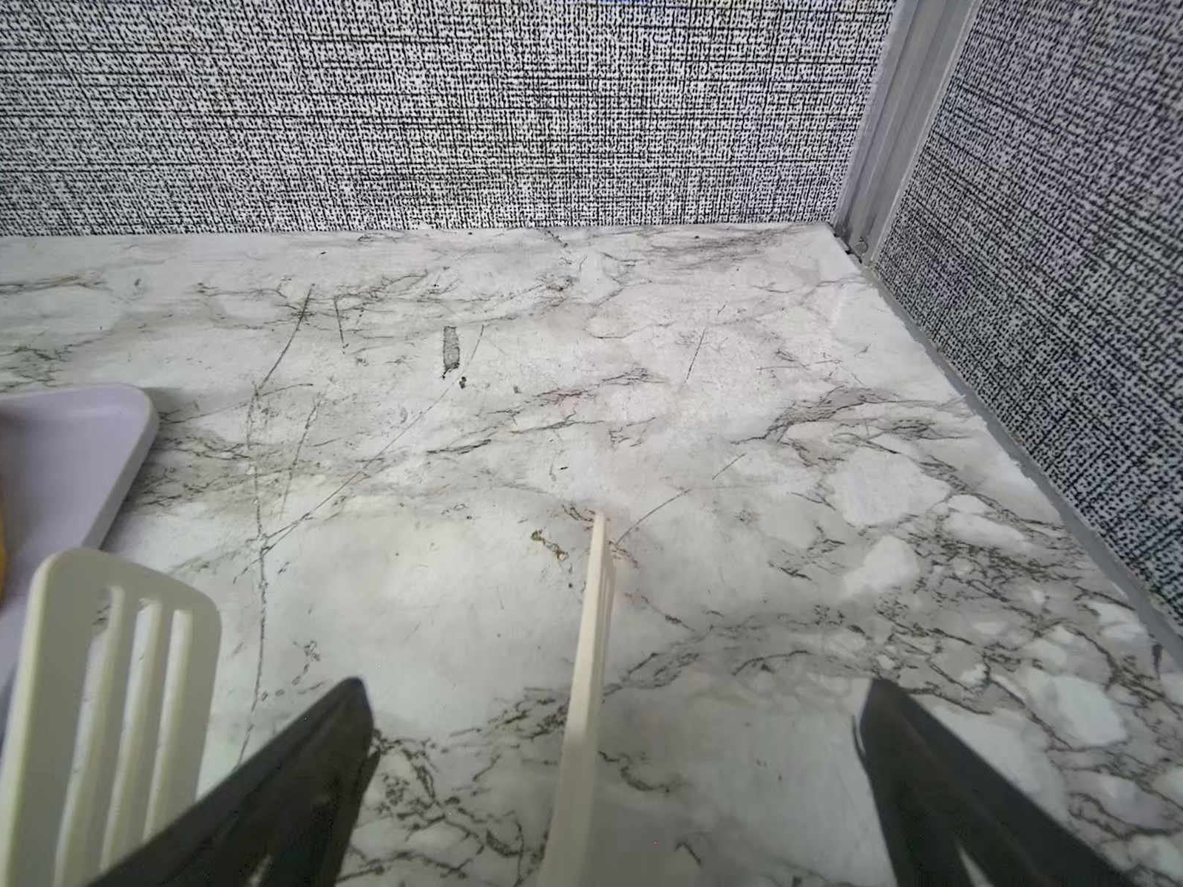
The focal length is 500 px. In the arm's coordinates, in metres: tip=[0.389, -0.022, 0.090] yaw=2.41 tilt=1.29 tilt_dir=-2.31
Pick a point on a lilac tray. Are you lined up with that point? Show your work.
Lilac tray: pixel (72, 438)
Going straight down, the gripper lands at: (609, 812)
Error right in the image ≈ -0.253 m
Error up in the image ≈ 0.134 m
Image right, in the arm's axes = (cos(yaw), sin(yaw)) = (cos(2.41), sin(2.41)) = (-0.744, 0.668)
Image up, in the arm's axes = (-sin(yaw), cos(yaw)) = (-0.668, -0.744)
Move = error right * image right + error up * image up = -0.253 * (-0.744, 0.668) + 0.134 * (-0.668, -0.744) = (0.099, -0.269) m
New position = tip + move = (0.389, -0.022) + (0.099, -0.269) = (0.488, -0.291) m
Distance to move = sqrt(0.099^2 + (-0.269)^2) = 0.287 m
Lined up (within 0.02 m)? 0.287 >= 0.02, so no
